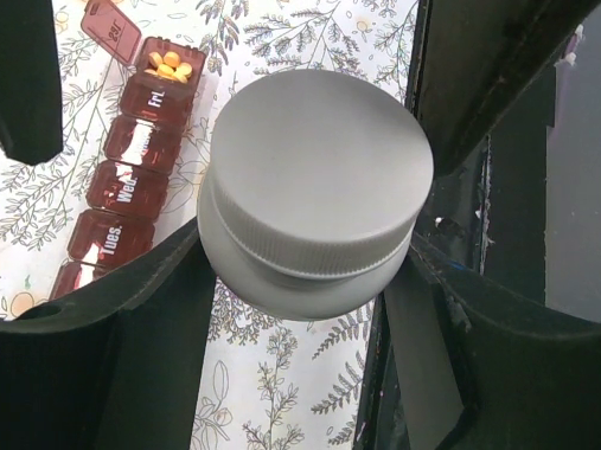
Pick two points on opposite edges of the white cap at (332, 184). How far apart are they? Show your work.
Physical size ≈ 3.9 cm
Edge pixels: (207, 173), (427, 193)
Apparent size = √((427 - 207)² + (193 - 173)²) = 221 px
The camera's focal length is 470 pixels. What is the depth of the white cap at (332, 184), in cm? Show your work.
Distance from the camera = focal length × physical size / apparent size = 470 × 3.9 / 221 = 8.3 cm
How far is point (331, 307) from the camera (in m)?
0.101
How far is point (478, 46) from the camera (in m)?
0.074
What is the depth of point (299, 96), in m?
0.089
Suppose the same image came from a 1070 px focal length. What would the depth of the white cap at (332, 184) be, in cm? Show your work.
Distance from the camera = focal length × physical size / apparent size = 1070 × 3.9 / 221 = 18.9 cm
